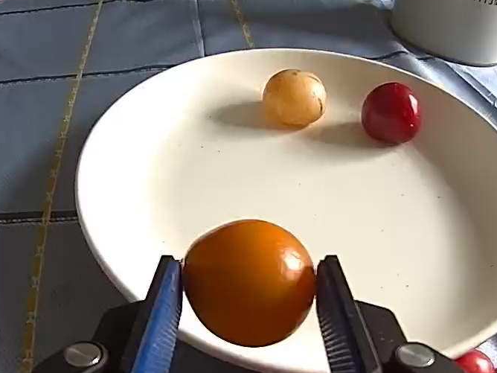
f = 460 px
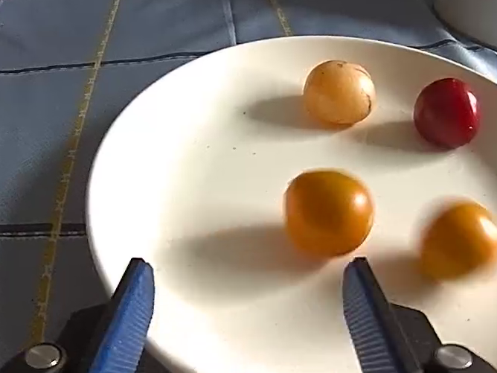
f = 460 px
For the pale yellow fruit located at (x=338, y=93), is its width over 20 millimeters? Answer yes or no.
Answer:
Yes
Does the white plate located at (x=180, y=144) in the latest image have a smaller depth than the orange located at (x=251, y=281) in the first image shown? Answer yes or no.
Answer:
No
